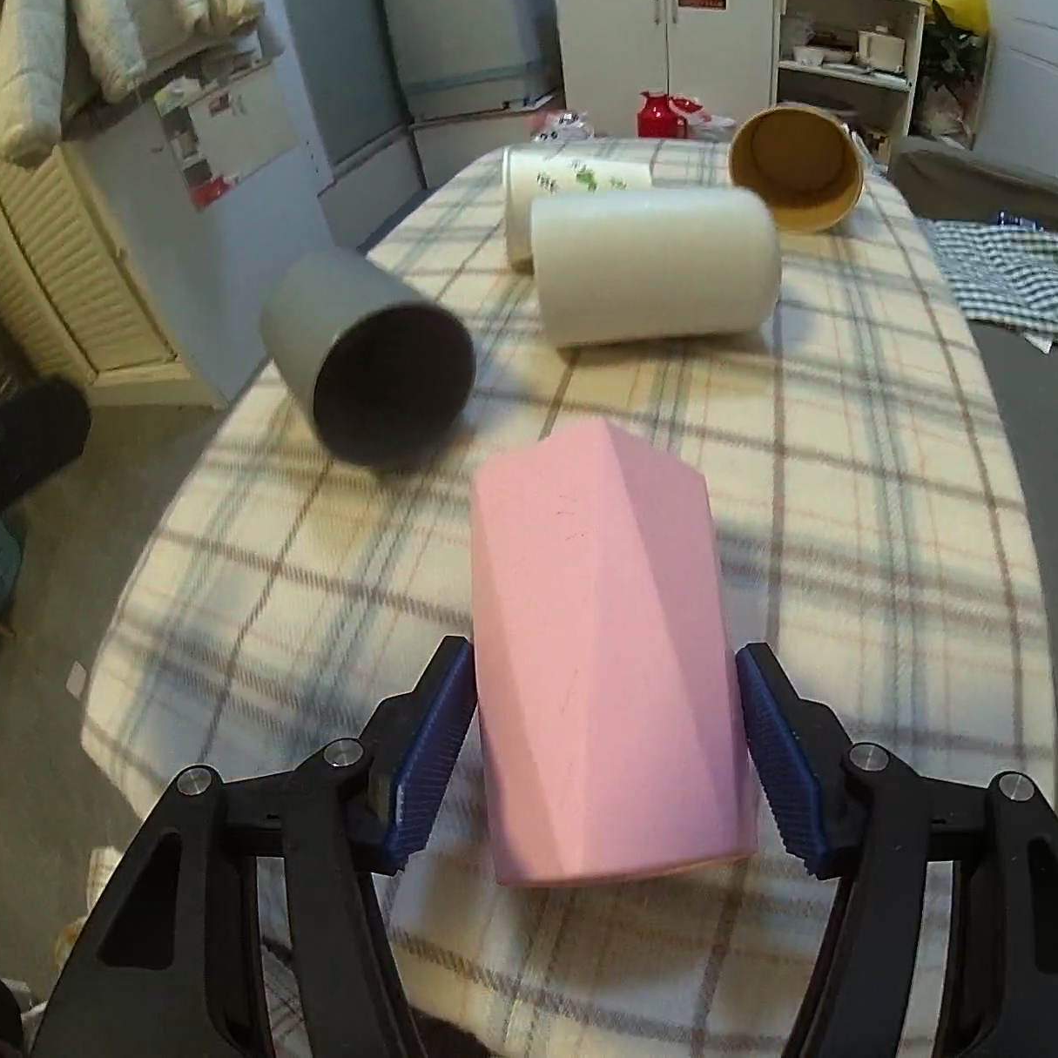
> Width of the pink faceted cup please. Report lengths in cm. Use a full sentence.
To grasp the pink faceted cup, the gripper must open about 5.2 centimetres.
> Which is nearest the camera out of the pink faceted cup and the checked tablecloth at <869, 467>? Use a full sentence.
For the pink faceted cup versus the checked tablecloth, closer to the camera is the pink faceted cup.
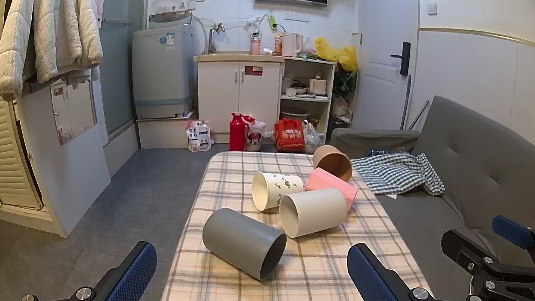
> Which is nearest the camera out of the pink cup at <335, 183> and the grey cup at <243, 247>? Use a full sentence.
For the pink cup at <335, 183> versus the grey cup at <243, 247>, closer to the camera is the grey cup.
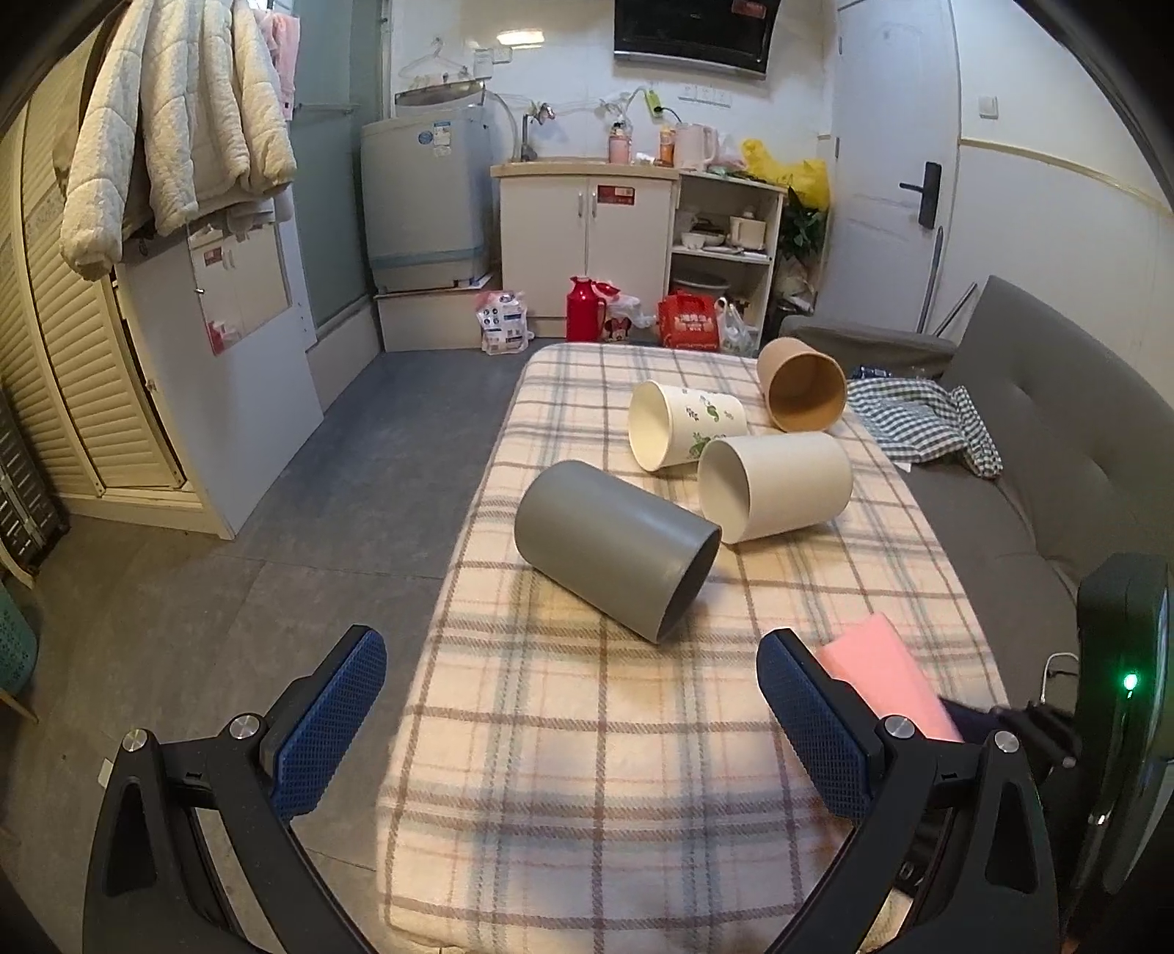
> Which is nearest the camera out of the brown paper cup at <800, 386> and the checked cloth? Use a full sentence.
For the brown paper cup at <800, 386> versus the checked cloth, closer to the camera is the brown paper cup.
